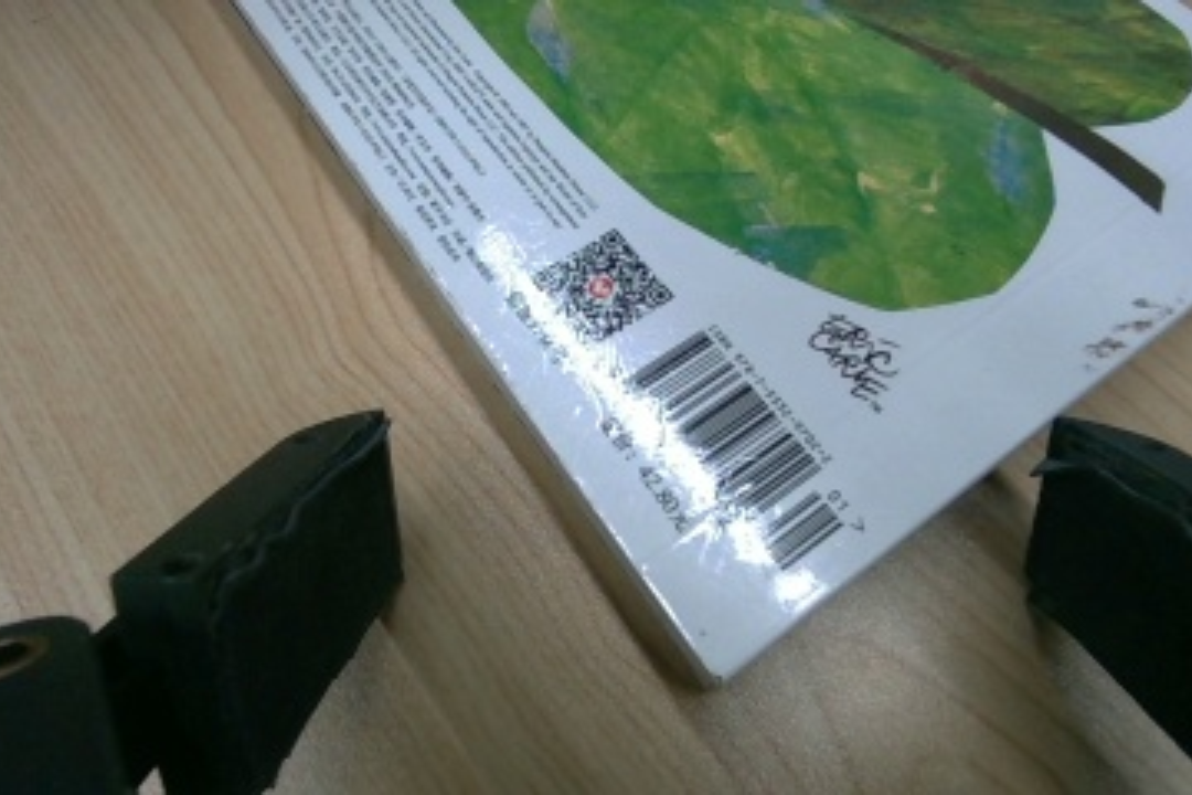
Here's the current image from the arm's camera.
Measure how far the book near (802, 230) and the QR code near (604, 286) are from each other. Answer in millimeters.
=> Approx. 27 millimetres.
What depth would a depth sensor at the camera report for the QR code near (604, 286), in millimeters?
=> Approx. 92 millimetres.
The book near (802, 230) — depth, in millimeters?
=> Approx. 93 millimetres.
Set the gripper width for the QR code near (604, 286): how wide is it, in millimeters?
=> Approx. 12 millimetres.
